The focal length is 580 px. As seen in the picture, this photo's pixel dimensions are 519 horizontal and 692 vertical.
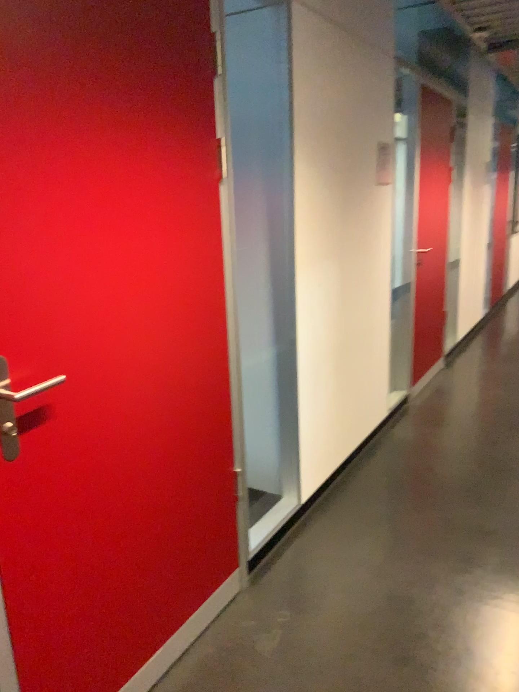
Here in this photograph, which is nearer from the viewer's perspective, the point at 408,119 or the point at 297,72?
the point at 297,72

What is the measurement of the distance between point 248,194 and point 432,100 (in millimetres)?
2129

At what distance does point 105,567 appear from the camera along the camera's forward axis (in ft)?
5.06

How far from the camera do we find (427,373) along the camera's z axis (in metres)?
4.54

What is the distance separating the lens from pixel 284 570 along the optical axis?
7.53 ft

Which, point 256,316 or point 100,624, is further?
point 256,316

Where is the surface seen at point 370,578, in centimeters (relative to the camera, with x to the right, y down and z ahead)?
(43, 92, 222)

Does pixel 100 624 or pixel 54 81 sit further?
pixel 100 624

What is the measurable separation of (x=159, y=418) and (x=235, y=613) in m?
0.86

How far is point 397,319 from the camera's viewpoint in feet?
12.1

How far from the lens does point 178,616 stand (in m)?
1.86

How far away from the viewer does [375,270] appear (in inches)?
126

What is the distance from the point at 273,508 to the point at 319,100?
1797 millimetres

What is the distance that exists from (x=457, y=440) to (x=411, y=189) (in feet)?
5.24

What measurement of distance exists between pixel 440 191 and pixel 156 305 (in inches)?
131

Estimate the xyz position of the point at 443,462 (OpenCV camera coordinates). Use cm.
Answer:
(101, 68, 316)

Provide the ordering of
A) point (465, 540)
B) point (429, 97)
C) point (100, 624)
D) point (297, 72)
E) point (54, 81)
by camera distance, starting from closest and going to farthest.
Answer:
point (54, 81)
point (100, 624)
point (297, 72)
point (465, 540)
point (429, 97)

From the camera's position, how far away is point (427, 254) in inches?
165

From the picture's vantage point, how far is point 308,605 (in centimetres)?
209

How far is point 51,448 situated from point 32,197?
569 mm

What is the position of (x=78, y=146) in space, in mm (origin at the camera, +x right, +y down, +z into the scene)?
(-414, -442, 1330)

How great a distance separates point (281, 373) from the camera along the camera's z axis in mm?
2521

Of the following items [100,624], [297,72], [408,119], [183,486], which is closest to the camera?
[100,624]
